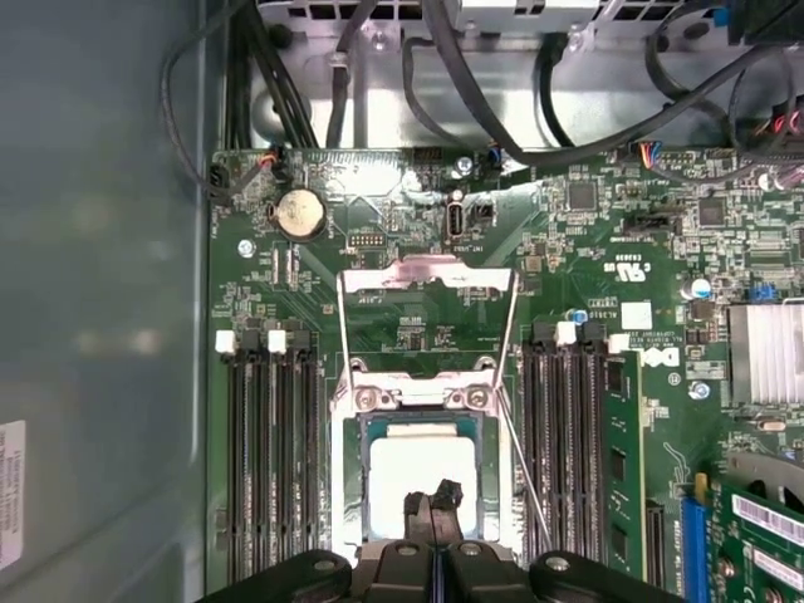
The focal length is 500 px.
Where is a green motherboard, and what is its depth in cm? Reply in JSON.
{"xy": [400, 294], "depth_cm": 21.3}
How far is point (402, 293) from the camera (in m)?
0.216
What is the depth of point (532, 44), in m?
0.236
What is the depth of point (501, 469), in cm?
21.0
